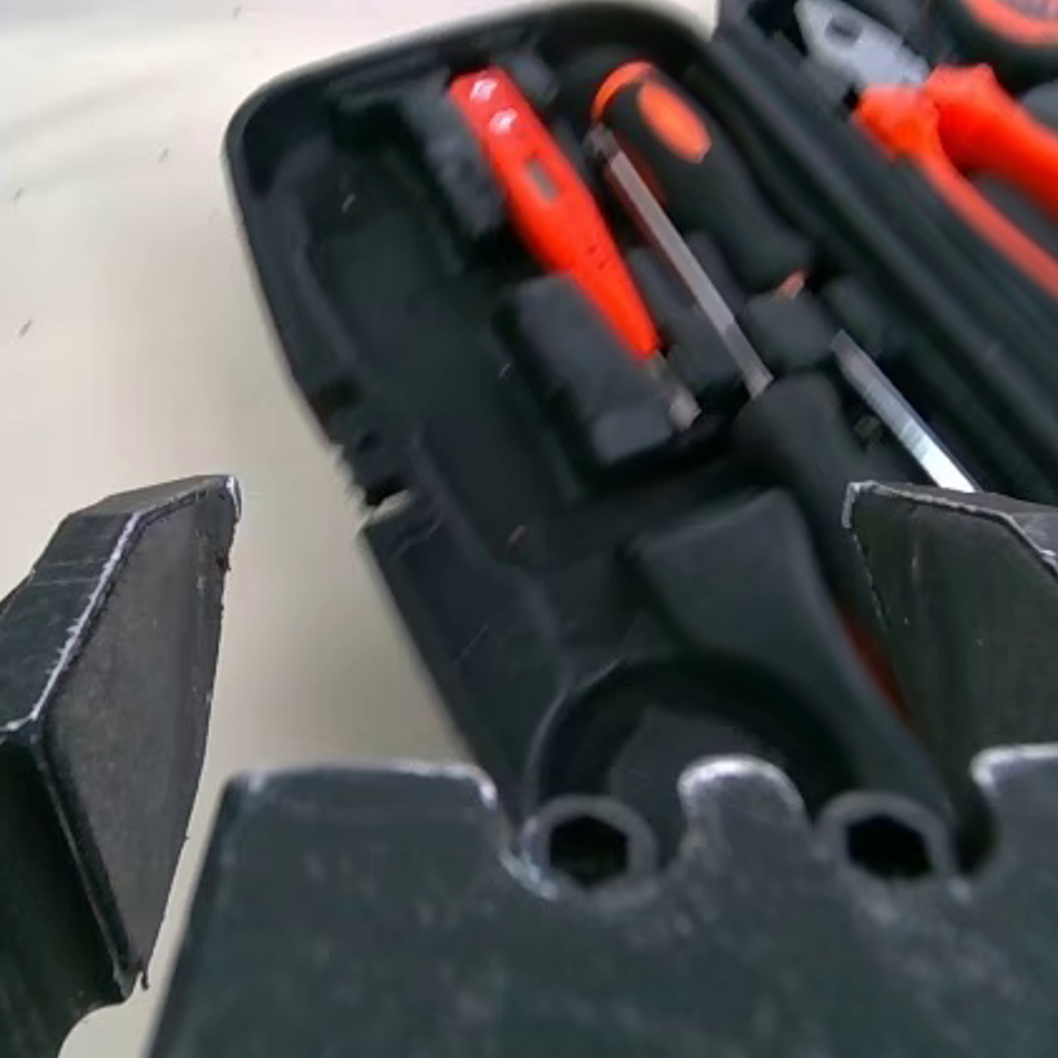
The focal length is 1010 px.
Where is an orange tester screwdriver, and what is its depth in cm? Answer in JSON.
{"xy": [559, 222], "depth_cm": 24.8}
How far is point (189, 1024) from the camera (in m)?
0.041
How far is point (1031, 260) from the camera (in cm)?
23.6
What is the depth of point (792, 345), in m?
0.229
